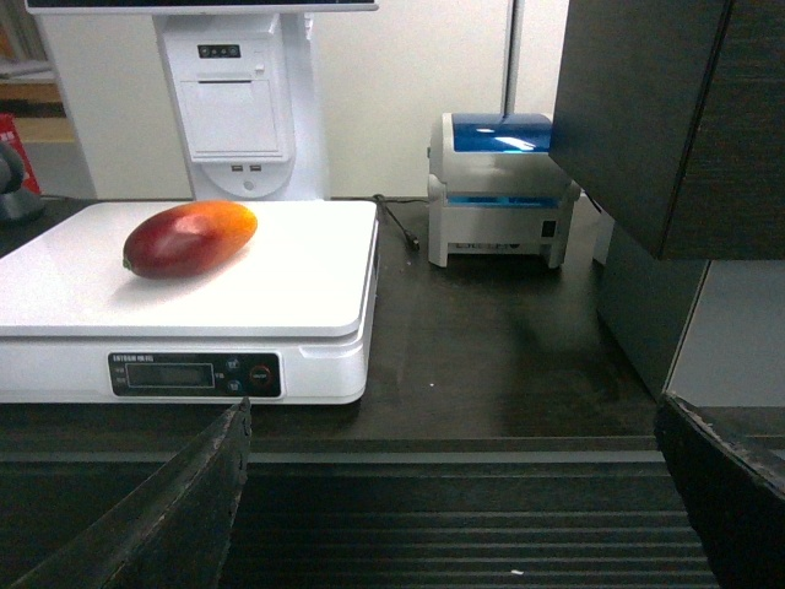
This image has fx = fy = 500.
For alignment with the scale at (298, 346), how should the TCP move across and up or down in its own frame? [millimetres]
left 90 millimetres and down 144 millimetres

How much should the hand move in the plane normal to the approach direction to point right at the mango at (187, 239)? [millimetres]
left 189 millimetres and down 86 millimetres

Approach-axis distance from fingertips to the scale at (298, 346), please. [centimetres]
approx. 22.8 centimetres

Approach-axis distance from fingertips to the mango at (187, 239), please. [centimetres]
approx. 29.5 centimetres

